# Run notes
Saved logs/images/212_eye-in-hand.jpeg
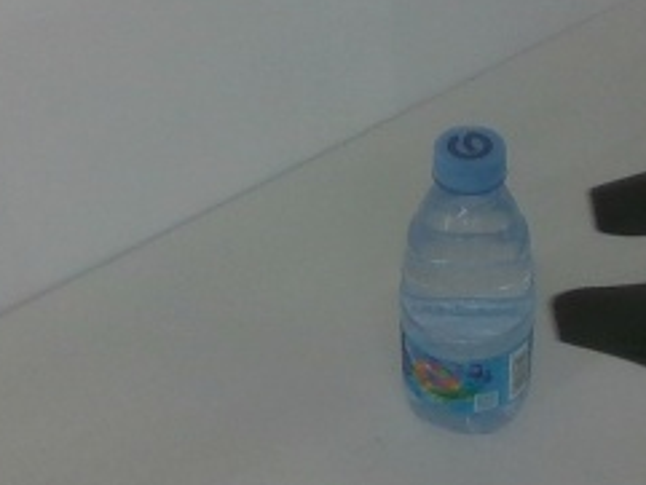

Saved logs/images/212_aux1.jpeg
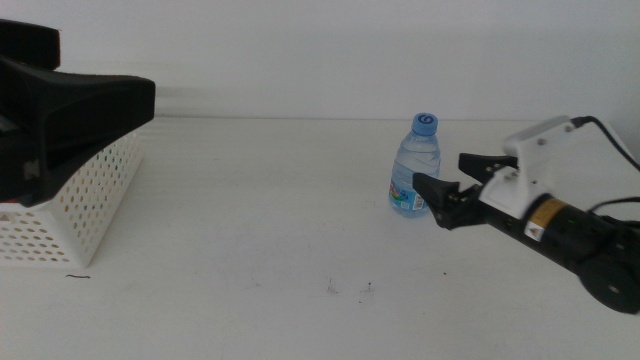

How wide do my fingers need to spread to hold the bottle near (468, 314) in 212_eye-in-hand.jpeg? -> Close to 0.060 meters.
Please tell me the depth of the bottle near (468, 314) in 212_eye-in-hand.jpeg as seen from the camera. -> I'd estimate 0.535 meters.
